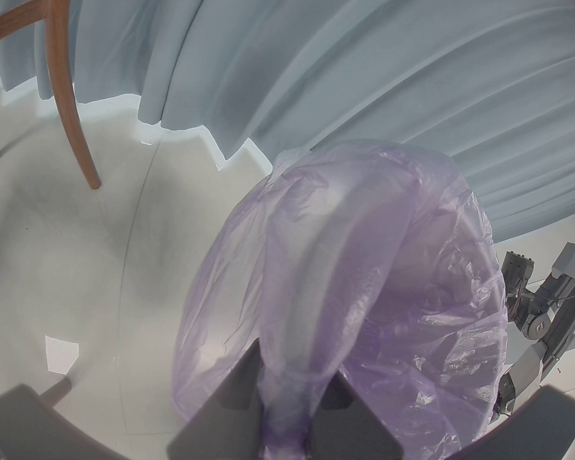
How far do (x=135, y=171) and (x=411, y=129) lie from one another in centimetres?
74.9

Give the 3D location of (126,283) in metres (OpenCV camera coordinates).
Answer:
(-0.330, 0.107, 0.304)

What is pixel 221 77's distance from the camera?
0.367 metres

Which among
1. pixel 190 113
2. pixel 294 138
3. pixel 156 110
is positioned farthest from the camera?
pixel 294 138

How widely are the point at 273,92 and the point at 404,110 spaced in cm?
38.1

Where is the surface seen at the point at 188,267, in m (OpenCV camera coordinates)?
(-0.228, 0.086, 0.400)

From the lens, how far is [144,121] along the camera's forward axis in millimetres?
370

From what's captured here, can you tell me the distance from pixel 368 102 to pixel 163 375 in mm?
769

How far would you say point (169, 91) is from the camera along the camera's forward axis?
1.071ft

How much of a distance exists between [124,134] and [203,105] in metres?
0.227

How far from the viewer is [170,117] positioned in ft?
1.285

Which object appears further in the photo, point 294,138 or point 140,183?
point 294,138

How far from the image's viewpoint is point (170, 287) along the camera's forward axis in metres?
0.361

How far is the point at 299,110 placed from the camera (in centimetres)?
48.0

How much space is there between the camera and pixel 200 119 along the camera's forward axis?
0.467 m

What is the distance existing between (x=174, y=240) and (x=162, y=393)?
343mm

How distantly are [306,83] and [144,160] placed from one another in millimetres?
460

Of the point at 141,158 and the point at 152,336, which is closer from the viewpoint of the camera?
the point at 152,336

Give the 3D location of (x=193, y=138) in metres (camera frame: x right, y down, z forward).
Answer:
(-0.279, -0.278, 0.501)

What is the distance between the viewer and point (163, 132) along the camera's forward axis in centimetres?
44.3

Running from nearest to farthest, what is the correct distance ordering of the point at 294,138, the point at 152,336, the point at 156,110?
the point at 152,336 < the point at 156,110 < the point at 294,138

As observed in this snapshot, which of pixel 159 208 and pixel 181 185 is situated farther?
pixel 181 185

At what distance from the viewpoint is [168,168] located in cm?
43.2
